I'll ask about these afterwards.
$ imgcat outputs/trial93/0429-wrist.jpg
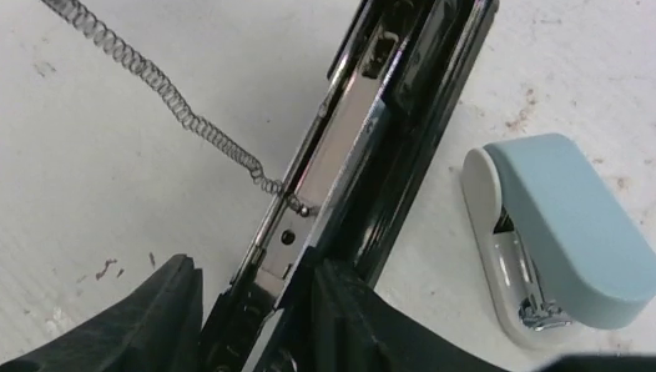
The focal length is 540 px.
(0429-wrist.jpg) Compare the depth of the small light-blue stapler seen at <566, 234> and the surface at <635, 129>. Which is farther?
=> surface at <635, 129>
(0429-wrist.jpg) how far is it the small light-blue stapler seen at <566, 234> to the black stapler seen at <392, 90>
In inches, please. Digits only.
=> 2
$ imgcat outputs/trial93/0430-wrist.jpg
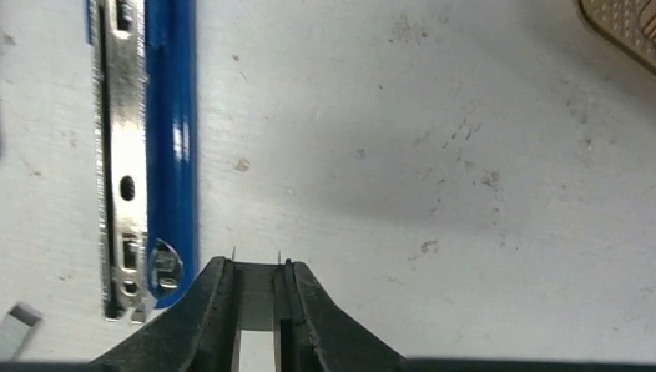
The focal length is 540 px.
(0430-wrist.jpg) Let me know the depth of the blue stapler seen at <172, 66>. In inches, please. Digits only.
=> 7
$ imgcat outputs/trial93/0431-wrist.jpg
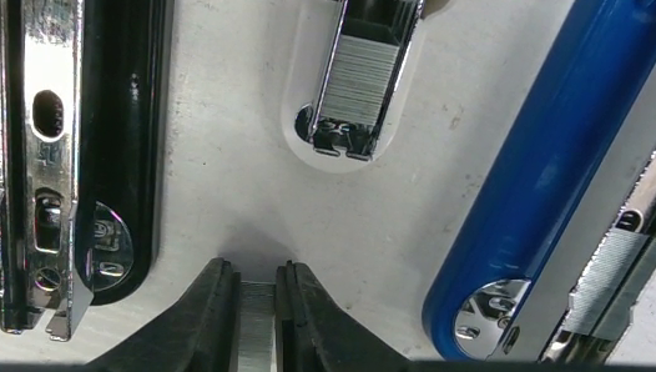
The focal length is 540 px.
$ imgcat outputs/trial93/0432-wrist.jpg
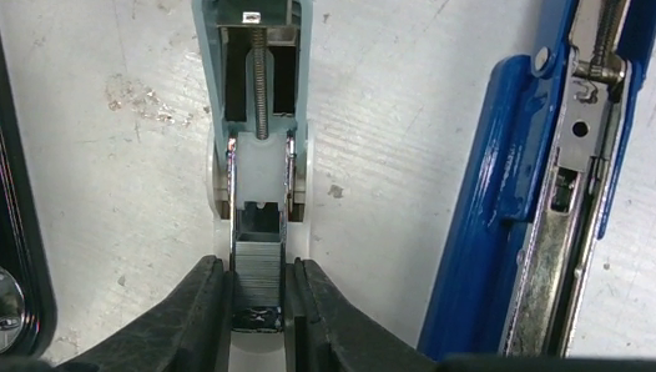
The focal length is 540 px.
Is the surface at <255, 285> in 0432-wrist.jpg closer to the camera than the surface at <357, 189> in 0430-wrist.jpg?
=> Yep
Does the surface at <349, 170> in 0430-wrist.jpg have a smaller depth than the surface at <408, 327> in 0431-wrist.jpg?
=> Nope
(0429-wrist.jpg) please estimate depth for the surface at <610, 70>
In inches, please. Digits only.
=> 8
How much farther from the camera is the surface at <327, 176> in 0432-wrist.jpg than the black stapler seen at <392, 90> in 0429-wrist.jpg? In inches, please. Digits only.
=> 1
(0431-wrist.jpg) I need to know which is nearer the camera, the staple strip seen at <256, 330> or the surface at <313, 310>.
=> surface at <313, 310>
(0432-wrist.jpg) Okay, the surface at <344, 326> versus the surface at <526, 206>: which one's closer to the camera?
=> surface at <344, 326>
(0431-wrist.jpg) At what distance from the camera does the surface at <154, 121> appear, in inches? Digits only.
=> 5
